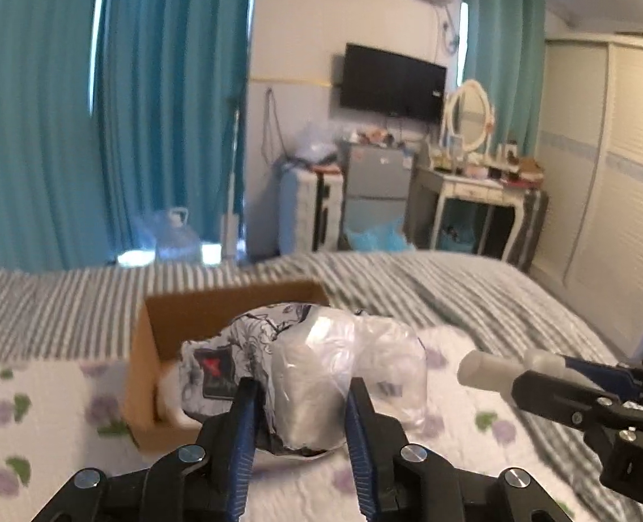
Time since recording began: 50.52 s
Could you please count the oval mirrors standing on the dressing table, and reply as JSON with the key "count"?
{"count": 1}

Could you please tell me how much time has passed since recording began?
50.52 seconds have passed since recording began.

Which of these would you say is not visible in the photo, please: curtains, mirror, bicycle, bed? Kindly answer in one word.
Bicycle

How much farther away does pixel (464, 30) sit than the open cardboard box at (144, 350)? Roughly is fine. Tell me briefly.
Around 1.6 metres, I think.

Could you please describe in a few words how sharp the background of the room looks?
Soft and slightly blurry

